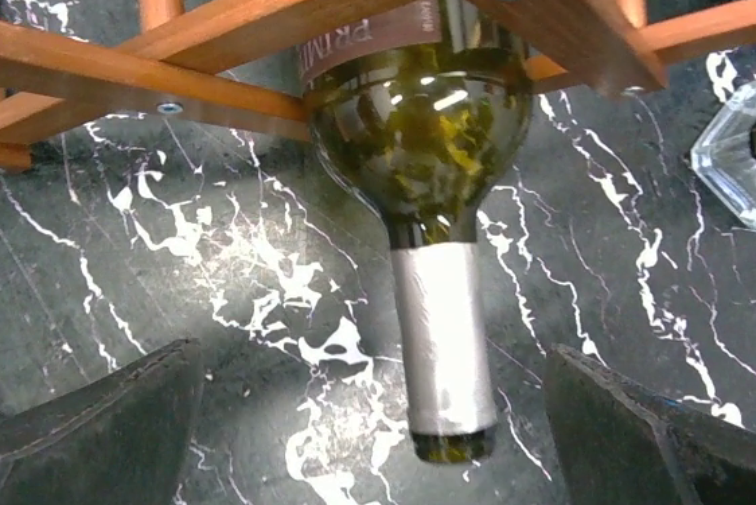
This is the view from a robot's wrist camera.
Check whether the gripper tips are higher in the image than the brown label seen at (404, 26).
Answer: no
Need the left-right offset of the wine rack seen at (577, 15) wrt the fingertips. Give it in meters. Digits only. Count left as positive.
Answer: -0.048
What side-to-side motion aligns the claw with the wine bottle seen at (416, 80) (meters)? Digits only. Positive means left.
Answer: -0.012
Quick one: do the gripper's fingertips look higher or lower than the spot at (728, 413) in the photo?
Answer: higher
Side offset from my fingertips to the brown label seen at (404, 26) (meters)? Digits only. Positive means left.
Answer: -0.009
